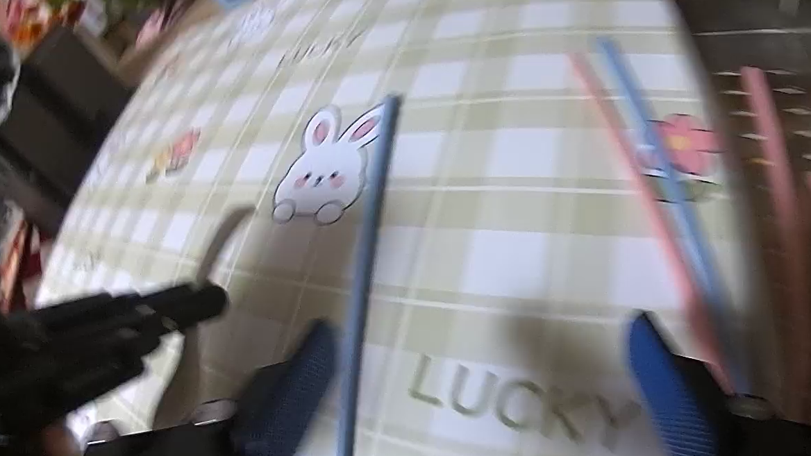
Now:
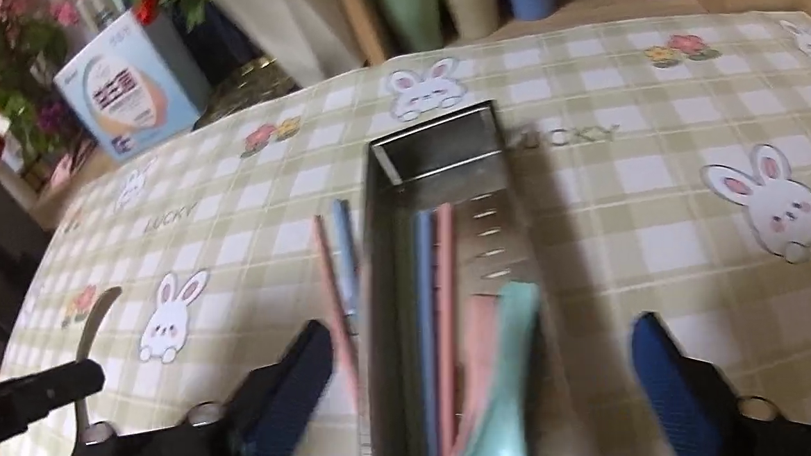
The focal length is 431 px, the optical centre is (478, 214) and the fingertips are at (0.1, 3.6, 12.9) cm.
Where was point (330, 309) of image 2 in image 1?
[621, 164]
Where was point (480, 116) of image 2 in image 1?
out of view
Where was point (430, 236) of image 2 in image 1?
[749, 97]
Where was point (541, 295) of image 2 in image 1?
out of view
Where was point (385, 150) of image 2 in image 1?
out of view
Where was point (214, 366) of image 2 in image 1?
[413, 228]
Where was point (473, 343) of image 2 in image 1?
out of view
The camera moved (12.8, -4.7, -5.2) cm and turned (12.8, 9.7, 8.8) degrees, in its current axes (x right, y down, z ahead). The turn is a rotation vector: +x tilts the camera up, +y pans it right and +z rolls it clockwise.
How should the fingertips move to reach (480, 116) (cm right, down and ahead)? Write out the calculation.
In image 1: out of view, so can't triangulate
Depth by eye ≈ 29.3 cm
Right of the camera = (x − centre x) × depth / focal length = (480 − 478) × 29.3 / 431 = 0.1 cm
Down from the camera = (y − centre y) × depth / focal length = (116 − 214) × 29.3 / 431 = -6.7 cm
Offset = (right, down, depth) − fingertips = (0.1, -6.7, 29.3) − (0.1, 3.6, 12.9) = (0.0, -10.3, 16.4) cm
Is that point where the fingertips would close? no
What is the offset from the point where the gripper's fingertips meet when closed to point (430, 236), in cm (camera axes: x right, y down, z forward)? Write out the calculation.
In image 1: (749, 97)
Lens distortion: too large to triangulate
Depth by eye ≈ 27.4 cm
Right of the camera = (x − centre x) × depth / focal length = (430 − 478) × 27.4 / 431 = -3.1 cm
Down from the camera = (y − centre y) × depth / focal length = (236 − 214) × 27.4 / 431 = 1.4 cm
Offset = (right, down, depth) − fingertips = (-3.1, 1.4, 27.4) − (0.1, 3.6, 12.9) = (-3.2, -2.2, 14.5) cm
Is that point where the fingertips would close? no
